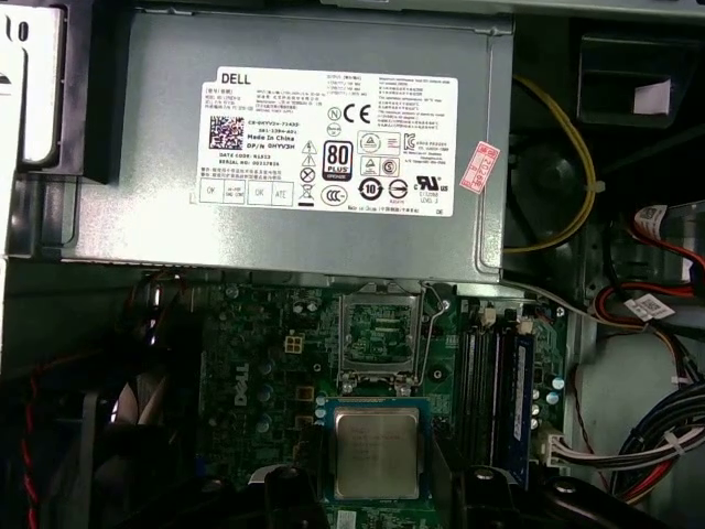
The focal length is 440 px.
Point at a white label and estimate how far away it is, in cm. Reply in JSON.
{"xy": [292, 138], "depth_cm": 13.1}
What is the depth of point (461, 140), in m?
0.131
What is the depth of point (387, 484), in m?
0.148
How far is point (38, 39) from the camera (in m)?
0.119
